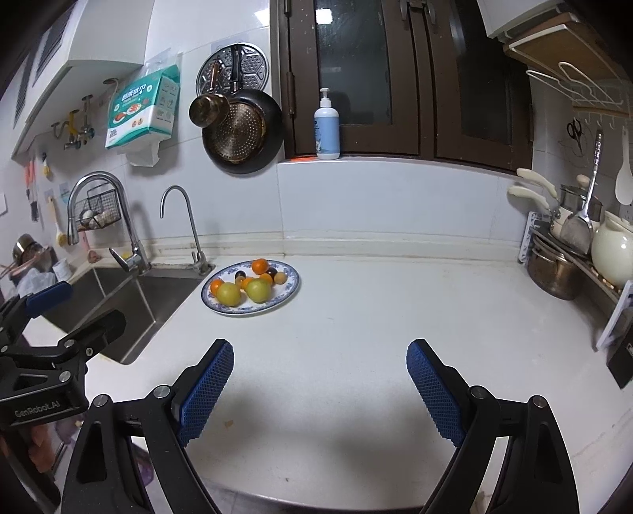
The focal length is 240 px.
> Which lies at the greater depth: the spot at (508,376) or the spot at (306,117)?
spot at (306,117)
> Q: distance between the spot at (341,157) and the spot at (127,278)? Report lengths in mm.
759
> Which is closer to the camera if you compare the spot at (127,278) and the spot at (296,92)?
spot at (296,92)
> What is the distance between the camera and the spot at (341,157)? Report lengths in mm.
573
> Can you tell me which is farther away, the spot at (166,270) or the spot at (177,128)?
spot at (166,270)
> Estimate the true distance between the spot at (177,128) and the spot at (166,270). Report lengths in mm.
432
